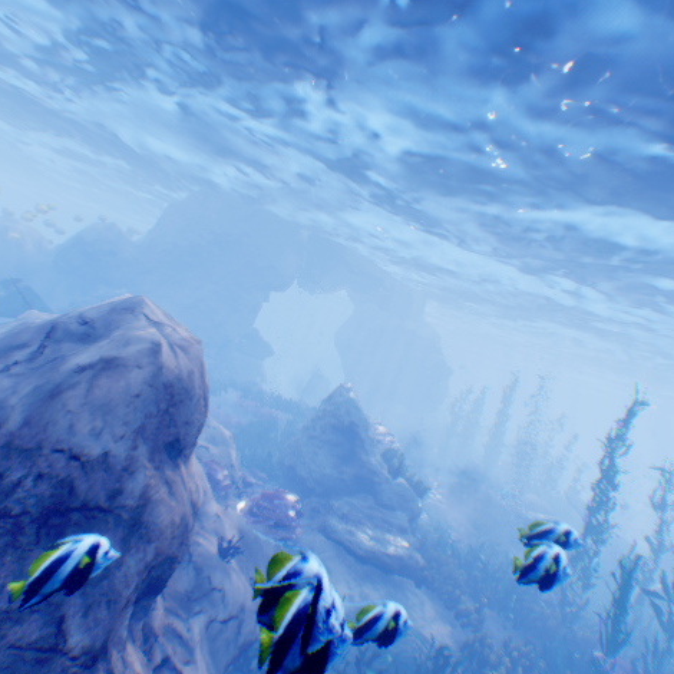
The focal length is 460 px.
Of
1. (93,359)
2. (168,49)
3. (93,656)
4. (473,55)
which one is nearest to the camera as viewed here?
(93,656)

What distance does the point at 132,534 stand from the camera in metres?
5.28

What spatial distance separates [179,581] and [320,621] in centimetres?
633

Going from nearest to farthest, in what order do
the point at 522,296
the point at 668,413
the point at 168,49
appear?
the point at 168,49 < the point at 522,296 < the point at 668,413

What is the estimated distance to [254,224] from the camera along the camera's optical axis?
29672mm

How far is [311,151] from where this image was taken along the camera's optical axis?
17134mm

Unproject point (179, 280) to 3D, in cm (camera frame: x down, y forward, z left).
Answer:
(-370, 2863, 1007)

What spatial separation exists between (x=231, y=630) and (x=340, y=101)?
1292 centimetres

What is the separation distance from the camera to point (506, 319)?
1557 inches

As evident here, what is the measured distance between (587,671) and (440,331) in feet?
191

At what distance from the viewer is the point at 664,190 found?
40.5 feet

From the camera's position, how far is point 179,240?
27.6 metres

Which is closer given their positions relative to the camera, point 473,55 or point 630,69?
point 630,69

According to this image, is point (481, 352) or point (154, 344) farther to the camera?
point (481, 352)

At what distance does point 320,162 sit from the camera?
18.0 m

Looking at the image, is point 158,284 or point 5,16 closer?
point 5,16

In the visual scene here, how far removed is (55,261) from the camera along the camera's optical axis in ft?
86.0

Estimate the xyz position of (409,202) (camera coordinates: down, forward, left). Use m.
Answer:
(-5.78, 19.35, -3.05)

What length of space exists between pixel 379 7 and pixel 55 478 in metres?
9.85

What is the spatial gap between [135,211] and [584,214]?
1863 inches

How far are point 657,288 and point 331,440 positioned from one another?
51.1 ft

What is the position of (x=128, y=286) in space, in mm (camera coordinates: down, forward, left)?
(-3187, 27276, 12787)

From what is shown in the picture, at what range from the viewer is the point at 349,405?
629 inches
